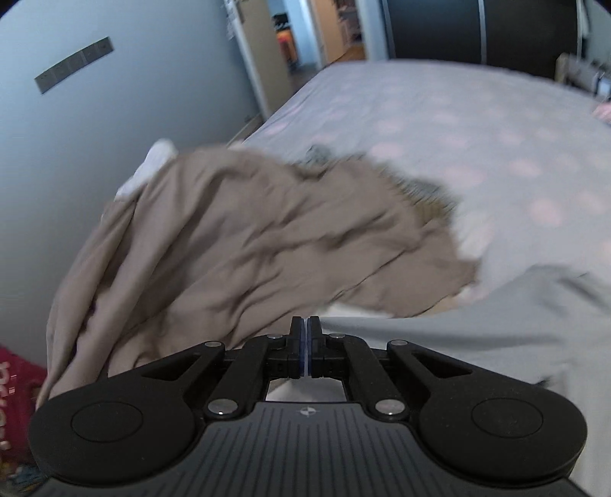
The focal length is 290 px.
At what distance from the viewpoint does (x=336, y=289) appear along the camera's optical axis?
0.810ft

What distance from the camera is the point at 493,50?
4.643 ft

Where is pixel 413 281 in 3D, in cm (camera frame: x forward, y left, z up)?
(30.8, -12.0, -2.9)

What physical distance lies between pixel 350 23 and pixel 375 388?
174.27 inches

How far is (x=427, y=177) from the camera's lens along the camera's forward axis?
19.99 inches

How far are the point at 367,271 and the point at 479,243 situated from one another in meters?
0.22

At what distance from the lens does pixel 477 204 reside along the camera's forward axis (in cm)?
43.7

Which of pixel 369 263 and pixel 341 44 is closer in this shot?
pixel 369 263

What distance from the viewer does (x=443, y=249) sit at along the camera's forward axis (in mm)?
336

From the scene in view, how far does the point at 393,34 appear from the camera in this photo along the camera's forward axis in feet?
5.50

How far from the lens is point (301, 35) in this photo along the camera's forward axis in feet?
8.83

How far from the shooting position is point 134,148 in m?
1.05

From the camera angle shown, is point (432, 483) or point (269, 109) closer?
point (432, 483)

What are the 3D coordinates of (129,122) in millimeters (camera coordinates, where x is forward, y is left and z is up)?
(984, 787, 591)

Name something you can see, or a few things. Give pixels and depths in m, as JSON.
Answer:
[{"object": "grey-blue wall", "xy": [134, 107], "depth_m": 0.975}, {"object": "doorway", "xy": [306, 38], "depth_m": 2.711}]

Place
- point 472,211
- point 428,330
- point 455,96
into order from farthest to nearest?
point 455,96, point 472,211, point 428,330

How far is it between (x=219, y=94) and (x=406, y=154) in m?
1.36

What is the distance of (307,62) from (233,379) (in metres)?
3.79
